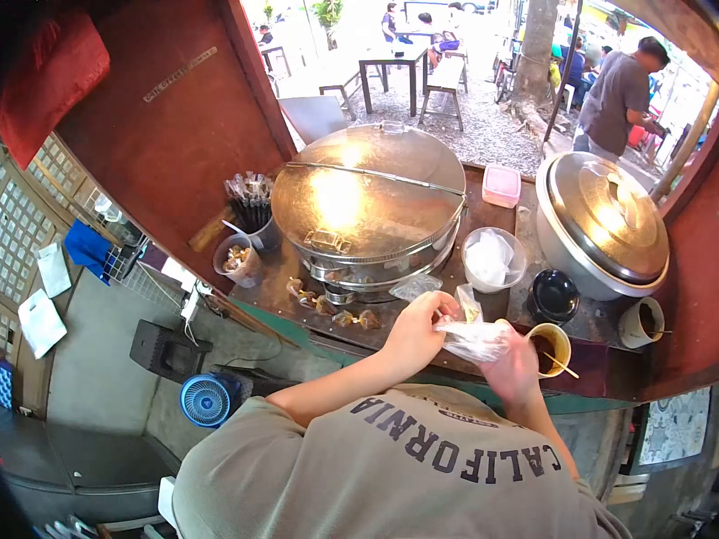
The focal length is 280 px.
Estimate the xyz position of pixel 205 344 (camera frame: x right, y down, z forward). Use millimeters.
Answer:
(-1110, 516, 1711)

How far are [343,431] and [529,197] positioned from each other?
78.6 centimetres

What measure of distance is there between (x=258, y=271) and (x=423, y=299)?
49.7 centimetres

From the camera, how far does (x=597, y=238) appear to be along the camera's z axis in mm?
394

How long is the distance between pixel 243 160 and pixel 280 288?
14.46 inches

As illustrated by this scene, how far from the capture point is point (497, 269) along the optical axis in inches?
22.44

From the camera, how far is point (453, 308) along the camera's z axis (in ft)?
1.225

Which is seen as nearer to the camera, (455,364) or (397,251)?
(397,251)

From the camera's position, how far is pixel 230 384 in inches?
40.60

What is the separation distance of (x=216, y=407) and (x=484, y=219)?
1142 mm

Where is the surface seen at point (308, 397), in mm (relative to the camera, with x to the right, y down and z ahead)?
(-73, 172, 344)

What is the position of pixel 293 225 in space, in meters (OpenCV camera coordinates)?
(-0.124, -0.084, 0.510)

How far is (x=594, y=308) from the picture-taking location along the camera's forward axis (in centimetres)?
50.0

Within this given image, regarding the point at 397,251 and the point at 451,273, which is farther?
the point at 451,273

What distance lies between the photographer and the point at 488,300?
1.928 ft

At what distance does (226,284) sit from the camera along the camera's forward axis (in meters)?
0.675

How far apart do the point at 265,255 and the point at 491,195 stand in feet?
2.141

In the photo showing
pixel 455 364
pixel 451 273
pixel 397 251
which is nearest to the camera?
pixel 397 251

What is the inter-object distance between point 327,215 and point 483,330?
0.992 metres

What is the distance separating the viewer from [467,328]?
14.11 inches

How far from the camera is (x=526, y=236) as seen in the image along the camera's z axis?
24.53 inches

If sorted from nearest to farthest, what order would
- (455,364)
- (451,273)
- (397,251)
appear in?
(397,251) < (455,364) < (451,273)

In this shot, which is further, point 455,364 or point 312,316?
point 312,316
